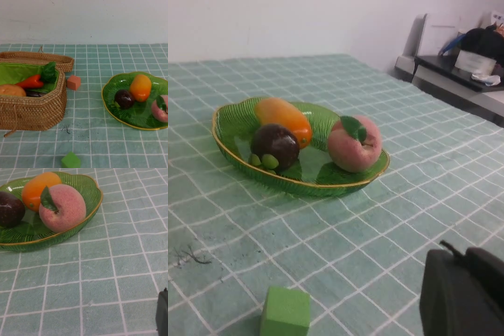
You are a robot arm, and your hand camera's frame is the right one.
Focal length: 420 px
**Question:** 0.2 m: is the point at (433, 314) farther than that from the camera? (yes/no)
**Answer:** no

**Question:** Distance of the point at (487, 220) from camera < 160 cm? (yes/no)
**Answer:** yes

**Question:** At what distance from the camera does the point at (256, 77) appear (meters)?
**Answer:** 0.925 m, roughly.

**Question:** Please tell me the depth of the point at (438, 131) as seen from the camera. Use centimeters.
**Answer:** Maybe 93.5 cm.

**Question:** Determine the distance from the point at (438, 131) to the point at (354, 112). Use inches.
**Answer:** The distance is about 7.4 in.

